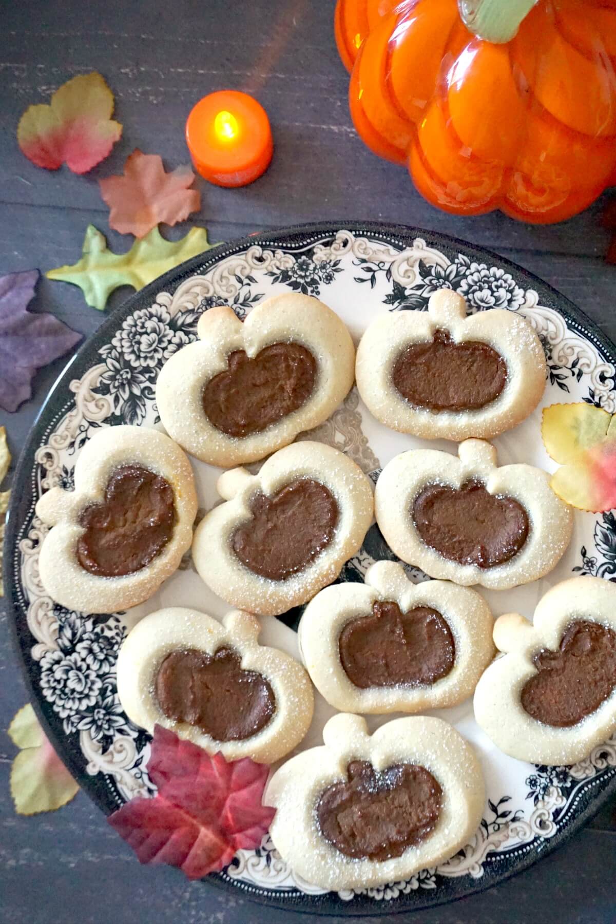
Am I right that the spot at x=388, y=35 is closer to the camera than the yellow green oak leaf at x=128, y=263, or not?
yes
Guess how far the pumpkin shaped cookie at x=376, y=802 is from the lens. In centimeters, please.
approximately 41.8 cm
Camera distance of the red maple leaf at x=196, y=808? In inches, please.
approximately 16.2 in
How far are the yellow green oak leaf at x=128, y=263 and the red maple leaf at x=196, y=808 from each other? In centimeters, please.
approximately 23.2 cm
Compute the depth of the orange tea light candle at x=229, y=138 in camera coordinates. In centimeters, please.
approximately 45.2 cm
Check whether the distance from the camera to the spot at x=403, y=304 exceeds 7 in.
yes
